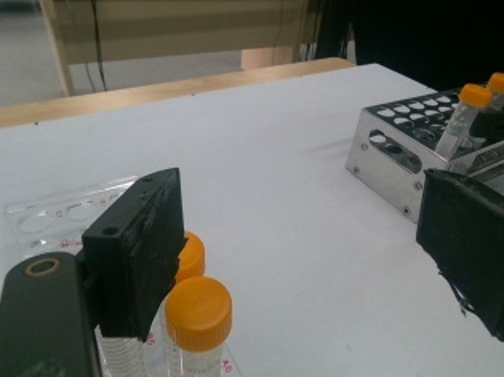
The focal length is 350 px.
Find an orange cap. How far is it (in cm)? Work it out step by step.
Pixel: (199, 309)
Opposite edges: (198, 277), (198, 350)
Apparent span = 350 − 277 = 73 px
True span ≈ 2.2 cm
Depth = focal length × true span / apparent span = 350 × 2.2 / 73 = 10.5 cm
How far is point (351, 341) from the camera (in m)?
0.232
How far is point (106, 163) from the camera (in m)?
0.355
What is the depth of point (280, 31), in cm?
175.4
